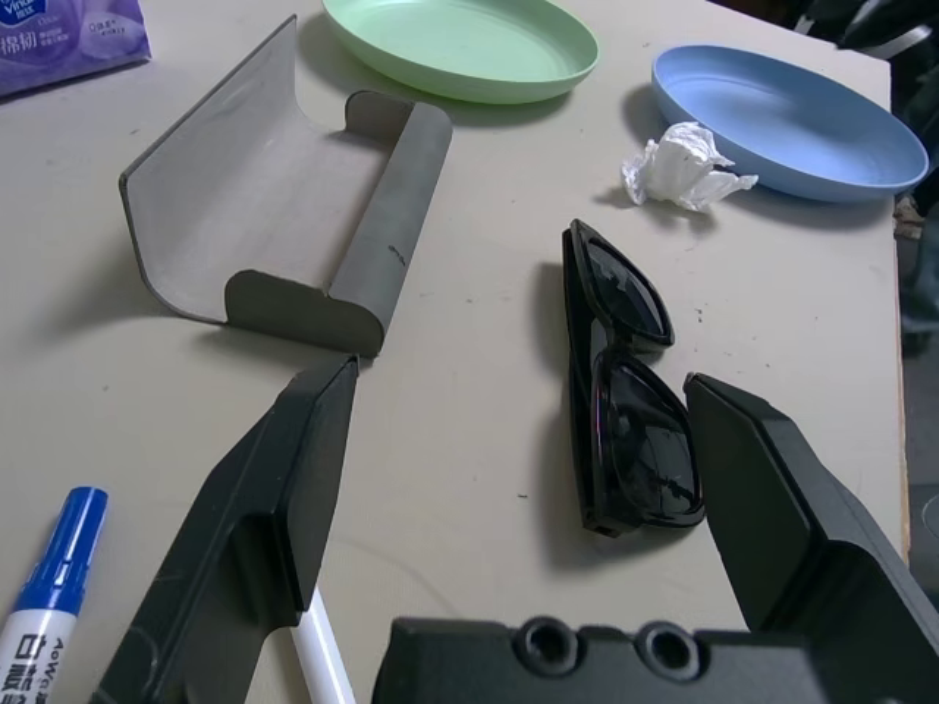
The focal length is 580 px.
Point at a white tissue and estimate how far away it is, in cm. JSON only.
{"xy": [672, 169], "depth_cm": 32.2}
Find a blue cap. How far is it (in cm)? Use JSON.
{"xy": [53, 587], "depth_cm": 13.9}
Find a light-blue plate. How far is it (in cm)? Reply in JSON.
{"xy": [794, 128], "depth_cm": 44.9}
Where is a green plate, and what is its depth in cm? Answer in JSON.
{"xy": [464, 50], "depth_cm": 41.0}
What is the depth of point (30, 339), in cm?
19.5
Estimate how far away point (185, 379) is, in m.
0.198
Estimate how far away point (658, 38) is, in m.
0.536
